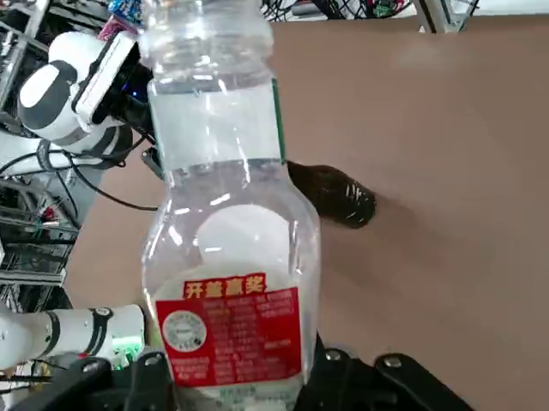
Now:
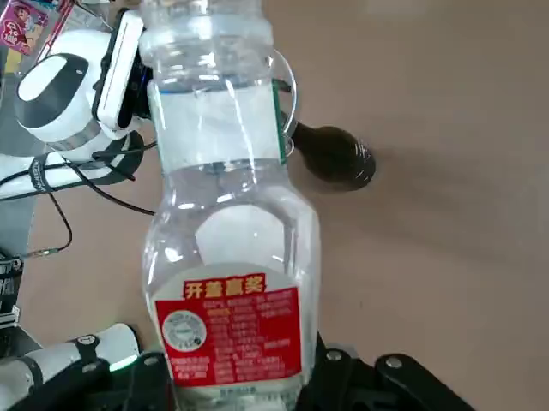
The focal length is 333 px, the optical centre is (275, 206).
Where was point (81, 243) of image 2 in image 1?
[122, 227]
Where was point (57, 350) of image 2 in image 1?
[76, 314]
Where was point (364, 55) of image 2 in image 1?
[388, 102]
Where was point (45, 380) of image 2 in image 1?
[60, 336]
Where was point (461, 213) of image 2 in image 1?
[448, 272]
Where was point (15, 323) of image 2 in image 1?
[61, 283]
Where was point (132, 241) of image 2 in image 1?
hidden
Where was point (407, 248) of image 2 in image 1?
[390, 295]
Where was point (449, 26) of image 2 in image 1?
[473, 86]
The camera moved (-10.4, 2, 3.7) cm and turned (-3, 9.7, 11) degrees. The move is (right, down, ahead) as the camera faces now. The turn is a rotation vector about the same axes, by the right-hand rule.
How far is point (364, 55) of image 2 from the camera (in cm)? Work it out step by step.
In image 1: (388, 102)
Lens distortion: small
With the camera's turn undone = (388, 102) rotated by (3, -9.7, -11) degrees = (307, 73)
Parallax in x = 307 − 364 = -57 px
Pixels from centre = 307 − 275 = 32 px
Depth = (focal length × move right − pixels from centre × move ahead) ÷ parallax = (333 × (-10.4) − 32 × 3.7) ÷ (-57) = (-3463.2 − 118.4) ÷ (-57) = -3581.6 ÷ (-57) = 62.8 cm
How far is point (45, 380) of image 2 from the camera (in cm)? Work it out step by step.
In image 1: (60, 336)
Lens distortion: small
With the camera's turn undone = (60, 336) rotated by (3, -9.7, -11) degrees = (9, 380)
Parallax in x = 9 − 45 = -36 px
Pixels from centre = 9 − 275 = -266 px
Depth = (focal length × move right − pixels from centre × move ahead) ÷ parallax = (333 × (-10.4) − (-266) × 3.7) ÷ (-36) = (-3463.2 − (-984.2)) ÷ (-36) = -2479 ÷ (-36) = 68.9 cm
